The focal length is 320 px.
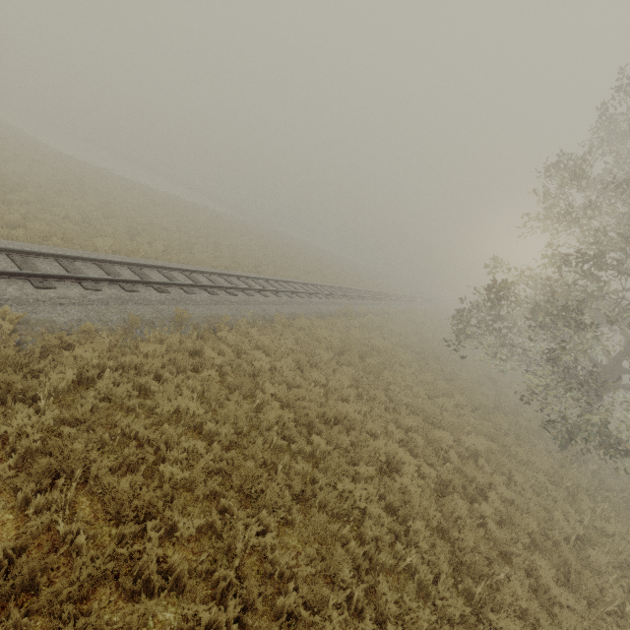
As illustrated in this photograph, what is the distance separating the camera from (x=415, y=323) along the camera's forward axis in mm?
27750

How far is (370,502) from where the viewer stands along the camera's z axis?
6.71m

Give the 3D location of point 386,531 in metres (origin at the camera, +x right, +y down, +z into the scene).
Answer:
(1.33, 4.04, 5.89)

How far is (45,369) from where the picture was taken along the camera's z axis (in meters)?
5.98

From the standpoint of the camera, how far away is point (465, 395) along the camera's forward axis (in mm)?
14734

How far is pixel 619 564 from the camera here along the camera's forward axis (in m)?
7.73

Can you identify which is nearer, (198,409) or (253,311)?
(198,409)

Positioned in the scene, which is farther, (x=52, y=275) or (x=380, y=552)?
(x=52, y=275)

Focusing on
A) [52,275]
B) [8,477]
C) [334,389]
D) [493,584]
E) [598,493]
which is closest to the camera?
[8,477]

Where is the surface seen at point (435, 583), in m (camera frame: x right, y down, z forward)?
(2.20, 4.89, 5.74)

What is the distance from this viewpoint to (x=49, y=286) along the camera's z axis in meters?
7.89

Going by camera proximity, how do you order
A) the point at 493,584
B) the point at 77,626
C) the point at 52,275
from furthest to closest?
the point at 52,275
the point at 493,584
the point at 77,626

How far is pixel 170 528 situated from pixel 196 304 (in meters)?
7.80

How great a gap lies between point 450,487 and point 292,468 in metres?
4.39

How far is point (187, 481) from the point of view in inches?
216

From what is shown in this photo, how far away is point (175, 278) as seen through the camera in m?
12.2

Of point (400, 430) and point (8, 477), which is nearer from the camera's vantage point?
point (8, 477)

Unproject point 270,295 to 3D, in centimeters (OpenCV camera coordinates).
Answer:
(-224, -96, 1572)

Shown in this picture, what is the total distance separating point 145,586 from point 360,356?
470 inches

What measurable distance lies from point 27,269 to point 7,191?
32.6 feet

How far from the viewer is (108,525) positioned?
14.5 ft
